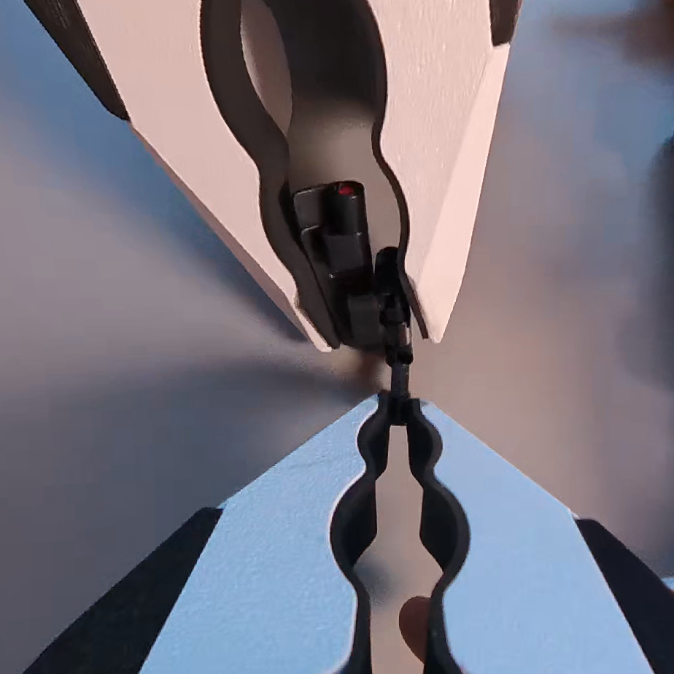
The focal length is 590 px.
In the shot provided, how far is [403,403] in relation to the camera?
0.141 meters

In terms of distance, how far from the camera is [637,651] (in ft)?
0.204

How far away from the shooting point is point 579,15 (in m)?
0.169

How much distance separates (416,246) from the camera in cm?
12.6

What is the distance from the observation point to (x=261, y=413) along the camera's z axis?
0.166 m

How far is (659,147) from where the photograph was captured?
160 mm

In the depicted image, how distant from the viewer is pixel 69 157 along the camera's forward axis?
18.6 cm

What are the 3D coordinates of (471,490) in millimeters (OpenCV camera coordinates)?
(24, 27, 95)

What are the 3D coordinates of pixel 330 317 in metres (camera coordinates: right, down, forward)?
(0.000, -0.002, 0.152)

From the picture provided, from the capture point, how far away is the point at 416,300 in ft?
0.441

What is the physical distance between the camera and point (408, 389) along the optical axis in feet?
0.525
